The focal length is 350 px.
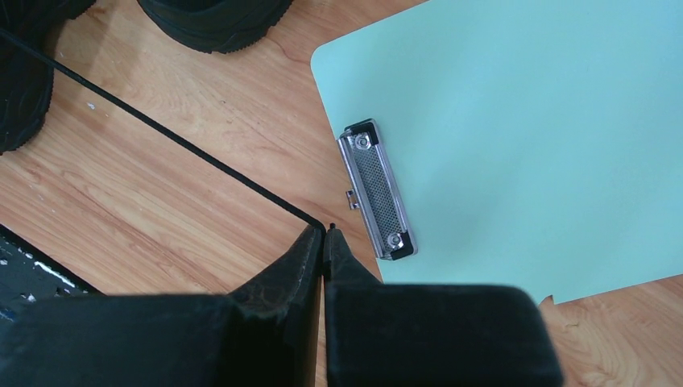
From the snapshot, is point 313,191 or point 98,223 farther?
point 98,223

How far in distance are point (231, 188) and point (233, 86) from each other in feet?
0.248

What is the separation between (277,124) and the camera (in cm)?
25.3

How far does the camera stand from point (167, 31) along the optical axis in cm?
22.4

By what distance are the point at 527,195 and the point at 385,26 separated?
14.8 centimetres

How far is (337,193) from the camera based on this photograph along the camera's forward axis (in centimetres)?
25.2

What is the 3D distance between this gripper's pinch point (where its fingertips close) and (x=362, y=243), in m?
0.109

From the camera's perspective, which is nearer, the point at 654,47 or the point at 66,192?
the point at 654,47

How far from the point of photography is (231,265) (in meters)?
0.272

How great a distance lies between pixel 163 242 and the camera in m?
0.280

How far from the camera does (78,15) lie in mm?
268

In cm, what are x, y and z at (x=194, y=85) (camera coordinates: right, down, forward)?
(-10.8, -8.0, 26.0)

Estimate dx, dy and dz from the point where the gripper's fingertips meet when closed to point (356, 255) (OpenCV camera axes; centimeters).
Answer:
(1.9, 2.9, 10.6)

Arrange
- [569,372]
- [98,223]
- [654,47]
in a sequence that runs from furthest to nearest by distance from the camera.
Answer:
[98,223]
[569,372]
[654,47]

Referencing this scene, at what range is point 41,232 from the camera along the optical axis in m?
0.298

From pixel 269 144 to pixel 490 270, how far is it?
18.1 cm

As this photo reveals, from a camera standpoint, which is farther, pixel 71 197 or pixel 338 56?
pixel 71 197

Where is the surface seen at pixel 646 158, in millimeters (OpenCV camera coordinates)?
(195, -21, 216)

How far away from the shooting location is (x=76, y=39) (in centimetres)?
27.1

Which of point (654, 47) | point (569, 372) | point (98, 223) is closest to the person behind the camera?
point (654, 47)

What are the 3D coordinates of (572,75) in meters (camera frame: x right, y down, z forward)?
(0.149, -0.074, 0.217)

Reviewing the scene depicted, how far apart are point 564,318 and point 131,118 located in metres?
0.352

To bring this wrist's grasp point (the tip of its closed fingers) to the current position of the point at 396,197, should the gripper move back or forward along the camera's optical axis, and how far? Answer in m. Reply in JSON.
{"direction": "forward", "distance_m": 0.090}

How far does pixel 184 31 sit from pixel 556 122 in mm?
244

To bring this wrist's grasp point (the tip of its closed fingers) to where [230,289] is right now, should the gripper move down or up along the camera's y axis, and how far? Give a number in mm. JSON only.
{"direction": "down", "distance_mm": 60}

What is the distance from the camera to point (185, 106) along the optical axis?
0.263 metres

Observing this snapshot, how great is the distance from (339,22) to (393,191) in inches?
4.82
